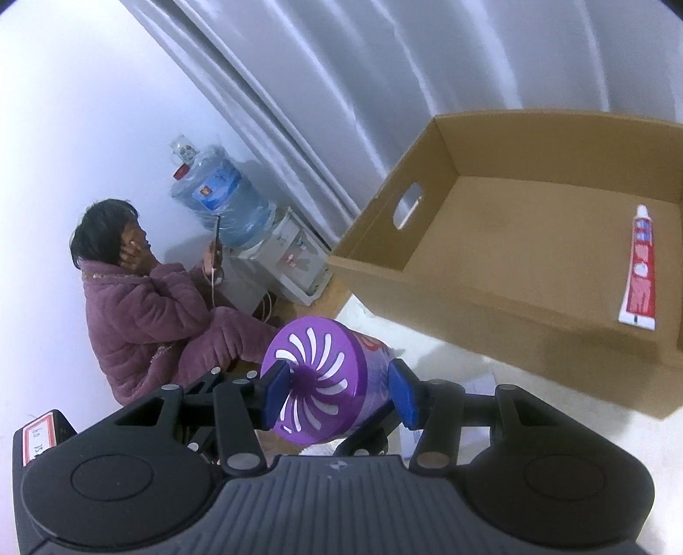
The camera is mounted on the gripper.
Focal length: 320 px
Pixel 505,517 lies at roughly 0.036 m from the camera.
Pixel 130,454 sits 0.048 m from the camera.
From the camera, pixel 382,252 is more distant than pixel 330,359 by 0.238 m.
